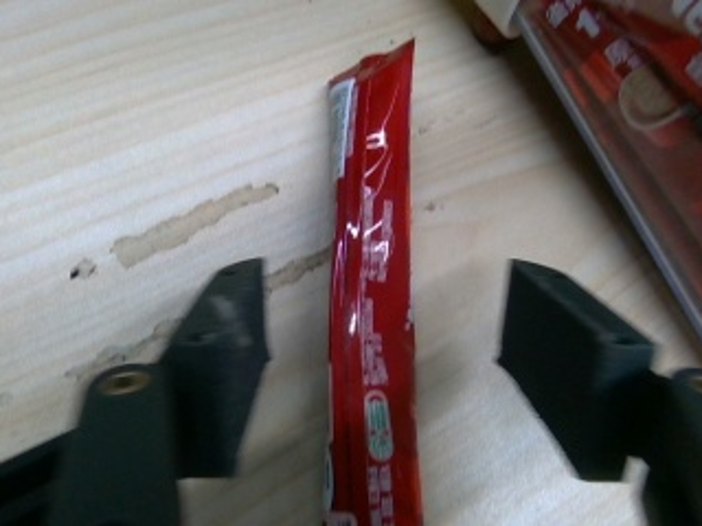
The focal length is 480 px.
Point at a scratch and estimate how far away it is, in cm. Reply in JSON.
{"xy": [137, 246], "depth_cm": 12.0}
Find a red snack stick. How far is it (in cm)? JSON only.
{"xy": [371, 465], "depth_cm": 9.5}
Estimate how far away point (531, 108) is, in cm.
14.8
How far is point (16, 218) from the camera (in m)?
0.120
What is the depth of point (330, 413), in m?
0.101
